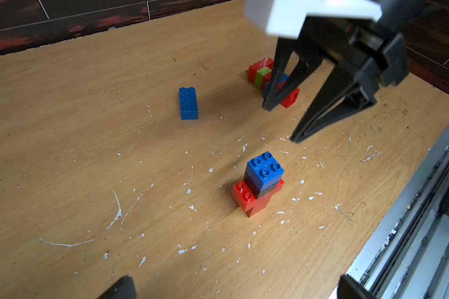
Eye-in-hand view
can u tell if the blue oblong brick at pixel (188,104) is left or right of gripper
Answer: left
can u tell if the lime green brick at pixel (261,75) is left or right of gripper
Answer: right
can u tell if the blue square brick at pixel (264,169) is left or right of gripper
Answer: right
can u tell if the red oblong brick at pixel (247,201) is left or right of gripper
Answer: right
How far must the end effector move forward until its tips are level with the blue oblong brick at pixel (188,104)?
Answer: roughly 33.0cm
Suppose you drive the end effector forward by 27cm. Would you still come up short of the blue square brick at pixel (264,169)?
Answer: no
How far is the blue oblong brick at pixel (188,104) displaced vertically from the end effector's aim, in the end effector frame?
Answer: 1.2cm up
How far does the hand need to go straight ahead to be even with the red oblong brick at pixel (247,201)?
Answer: roughly 14.9cm
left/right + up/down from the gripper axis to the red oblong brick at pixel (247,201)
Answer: 2.3cm right, then 6.4cm down
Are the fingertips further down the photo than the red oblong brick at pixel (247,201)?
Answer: yes
